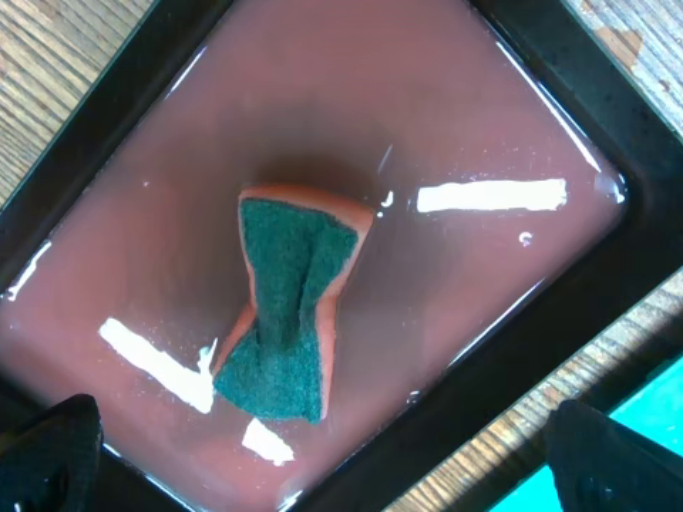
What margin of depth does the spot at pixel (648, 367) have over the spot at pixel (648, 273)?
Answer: around 51 mm
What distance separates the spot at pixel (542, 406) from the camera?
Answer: around 225 mm
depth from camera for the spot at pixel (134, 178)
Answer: around 189 mm
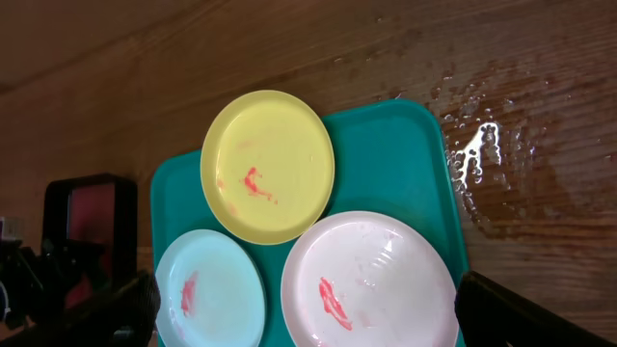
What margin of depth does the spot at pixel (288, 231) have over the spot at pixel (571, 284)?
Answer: around 103 mm
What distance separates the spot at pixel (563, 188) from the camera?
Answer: around 282 mm
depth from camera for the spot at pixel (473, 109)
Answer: around 319 mm
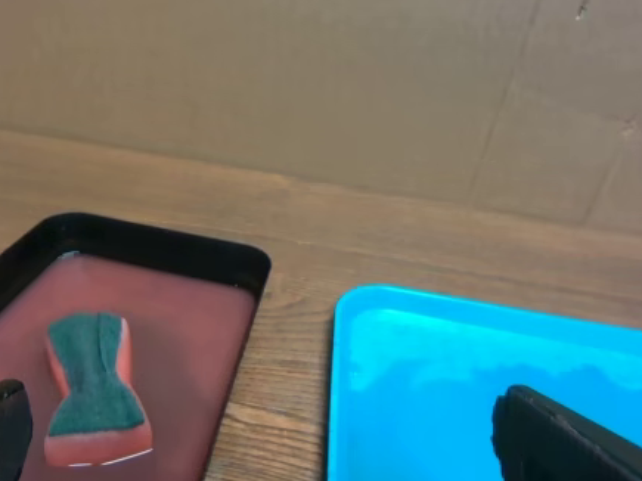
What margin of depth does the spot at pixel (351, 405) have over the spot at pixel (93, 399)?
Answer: around 69 mm
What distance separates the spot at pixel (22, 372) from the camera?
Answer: around 275 mm
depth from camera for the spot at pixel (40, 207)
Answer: around 451 mm
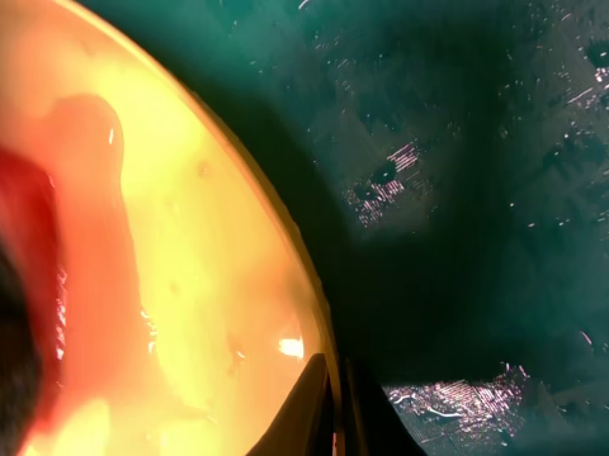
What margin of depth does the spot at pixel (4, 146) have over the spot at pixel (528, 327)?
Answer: around 33 mm
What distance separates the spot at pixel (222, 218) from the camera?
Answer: around 99 mm
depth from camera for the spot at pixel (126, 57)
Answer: around 99 mm
